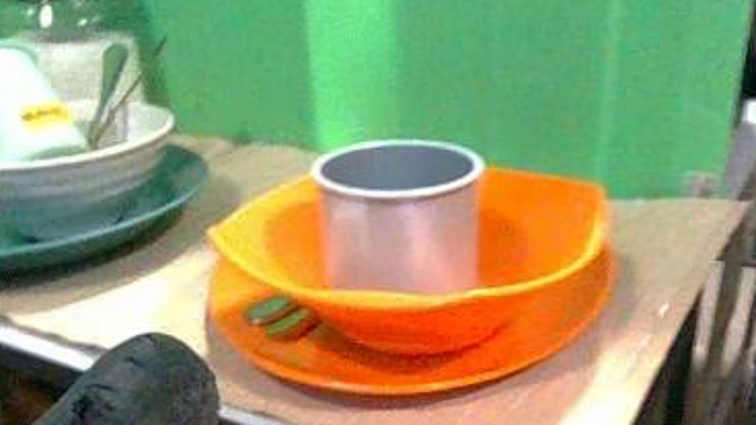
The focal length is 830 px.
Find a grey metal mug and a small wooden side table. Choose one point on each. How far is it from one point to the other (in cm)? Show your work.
Grey metal mug: pixel (399, 210), depth ≈ 36.7 cm
Small wooden side table: pixel (596, 421), depth ≈ 35.0 cm
Offset in the image plane ≈ 12.4 cm
Depth offset = 36.7 - 35.0 = 1.7 cm
Distance = √(offset in the image plane² + depth offset²) = √(12.4² + 1.7²) = 12.5 cm
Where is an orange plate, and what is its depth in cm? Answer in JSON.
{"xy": [389, 364], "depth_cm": 37.0}
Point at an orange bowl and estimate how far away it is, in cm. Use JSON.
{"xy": [535, 245], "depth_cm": 43.4}
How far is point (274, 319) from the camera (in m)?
0.41
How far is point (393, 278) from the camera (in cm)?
38.2
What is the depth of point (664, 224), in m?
0.52
